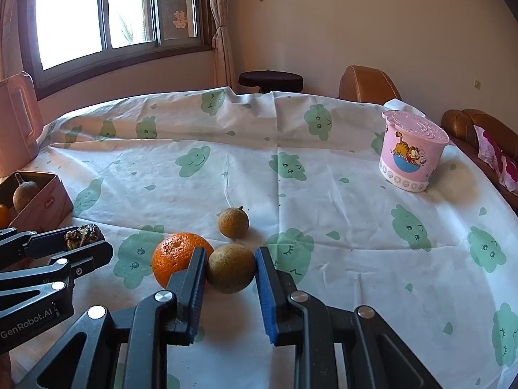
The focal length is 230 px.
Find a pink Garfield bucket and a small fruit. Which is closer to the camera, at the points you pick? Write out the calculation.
Pink Garfield bucket: at (414, 143), depth: about 19.2 cm
Small fruit: at (231, 268), depth: about 10.3 cm
Comparison: 10.3 < 19.2
Closer to the camera: small fruit
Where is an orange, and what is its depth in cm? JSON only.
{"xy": [172, 255], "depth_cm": 13.9}
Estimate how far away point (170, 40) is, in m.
1.56
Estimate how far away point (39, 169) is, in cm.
31.9
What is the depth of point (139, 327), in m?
0.06
